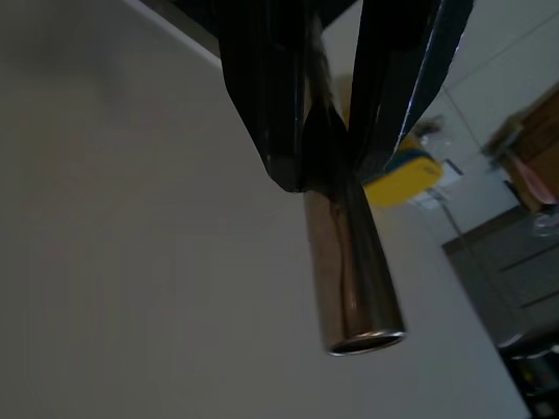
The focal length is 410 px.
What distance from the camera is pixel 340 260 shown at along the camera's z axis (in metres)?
0.08

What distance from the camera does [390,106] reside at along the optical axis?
0.08 metres

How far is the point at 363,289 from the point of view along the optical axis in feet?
0.26

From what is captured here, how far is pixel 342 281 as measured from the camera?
0.265 ft

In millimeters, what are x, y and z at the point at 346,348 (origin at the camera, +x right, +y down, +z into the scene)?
(13, 27, 79)

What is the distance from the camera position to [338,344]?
78 millimetres

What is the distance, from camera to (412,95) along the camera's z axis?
0.07 meters

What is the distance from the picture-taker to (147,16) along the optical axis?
71.8 cm

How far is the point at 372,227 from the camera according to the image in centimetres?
8.5

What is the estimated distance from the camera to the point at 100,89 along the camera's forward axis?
20.04 inches
